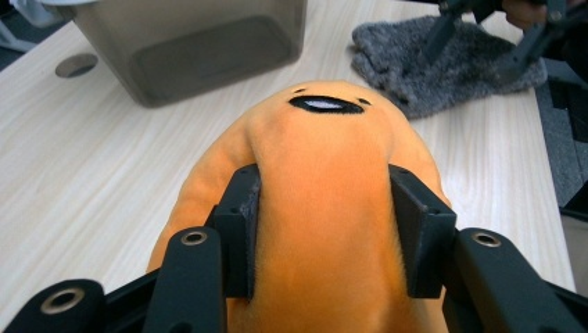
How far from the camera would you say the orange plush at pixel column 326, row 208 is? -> 3.3 inches
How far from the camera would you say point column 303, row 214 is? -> 3.3 inches
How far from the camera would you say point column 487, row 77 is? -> 11.7 inches
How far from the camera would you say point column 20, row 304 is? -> 8.2 inches
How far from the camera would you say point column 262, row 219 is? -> 3.3 inches
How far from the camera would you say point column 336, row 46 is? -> 14.4 inches
